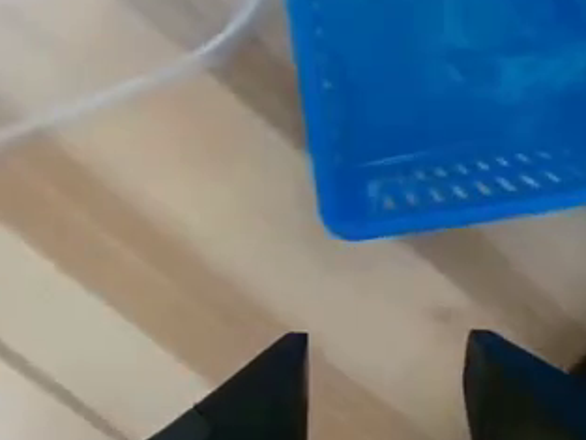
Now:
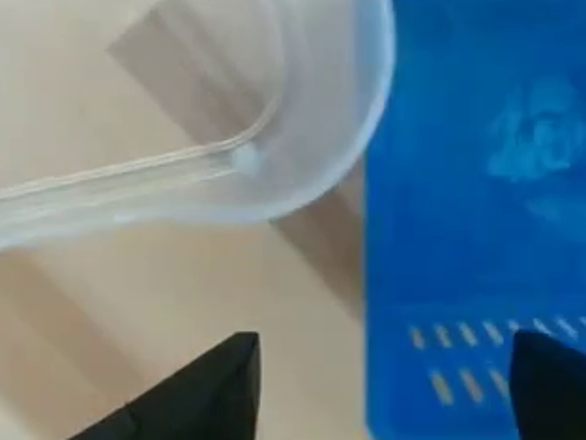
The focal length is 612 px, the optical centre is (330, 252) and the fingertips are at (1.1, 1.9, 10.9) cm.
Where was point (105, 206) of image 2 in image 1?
[105, 94]
